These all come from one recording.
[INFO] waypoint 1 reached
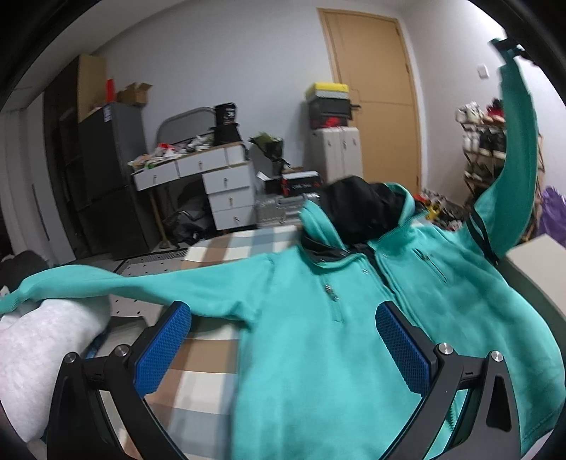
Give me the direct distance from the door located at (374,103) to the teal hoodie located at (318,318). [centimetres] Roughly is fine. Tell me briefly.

They're about 193 cm apart.

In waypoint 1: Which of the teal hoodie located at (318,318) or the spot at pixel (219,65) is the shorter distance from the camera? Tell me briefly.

Should be the teal hoodie located at (318,318).

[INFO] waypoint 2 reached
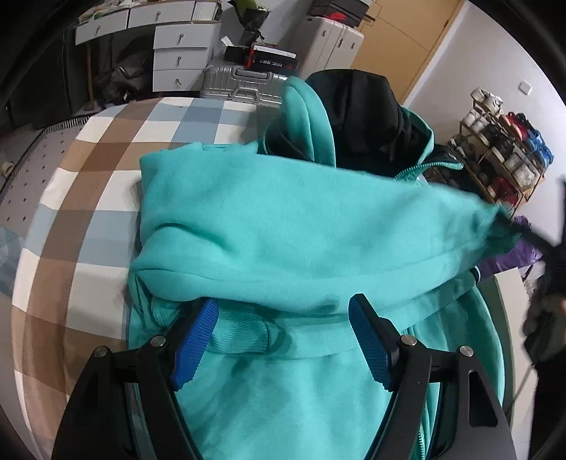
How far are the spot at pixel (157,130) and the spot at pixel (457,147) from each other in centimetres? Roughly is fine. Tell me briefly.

approx 145 cm

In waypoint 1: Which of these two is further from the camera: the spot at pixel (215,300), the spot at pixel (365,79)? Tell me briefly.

The farther one is the spot at pixel (365,79).

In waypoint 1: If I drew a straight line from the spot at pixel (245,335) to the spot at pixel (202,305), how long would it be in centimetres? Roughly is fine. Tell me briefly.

Best guess: 7 cm.

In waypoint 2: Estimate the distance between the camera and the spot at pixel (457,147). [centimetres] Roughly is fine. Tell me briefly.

About 89 cm.

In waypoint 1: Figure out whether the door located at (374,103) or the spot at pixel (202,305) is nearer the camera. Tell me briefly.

The spot at pixel (202,305) is closest.

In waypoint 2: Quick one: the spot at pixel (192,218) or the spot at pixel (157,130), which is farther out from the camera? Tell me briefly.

That's the spot at pixel (157,130).

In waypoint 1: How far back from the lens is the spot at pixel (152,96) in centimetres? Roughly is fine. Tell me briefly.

Roughly 134 cm from the viewpoint.

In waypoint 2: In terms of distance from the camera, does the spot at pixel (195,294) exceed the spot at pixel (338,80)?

no

